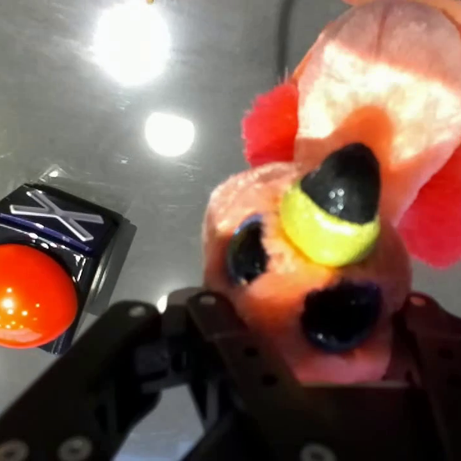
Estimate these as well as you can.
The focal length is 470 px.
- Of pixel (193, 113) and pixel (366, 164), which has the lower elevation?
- pixel (193, 113)
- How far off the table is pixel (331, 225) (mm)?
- around 286 millimeters
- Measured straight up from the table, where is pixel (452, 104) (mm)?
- around 260 millimeters
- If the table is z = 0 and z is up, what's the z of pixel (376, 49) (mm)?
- around 252 millimeters
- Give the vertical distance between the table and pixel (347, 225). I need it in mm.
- around 287 millimeters
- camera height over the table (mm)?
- around 395 millimeters
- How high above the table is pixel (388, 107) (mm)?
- around 259 millimeters
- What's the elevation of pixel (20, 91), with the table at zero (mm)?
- around 0 millimeters
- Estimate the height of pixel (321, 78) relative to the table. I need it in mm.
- around 249 millimeters
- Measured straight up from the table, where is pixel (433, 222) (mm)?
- around 247 millimeters
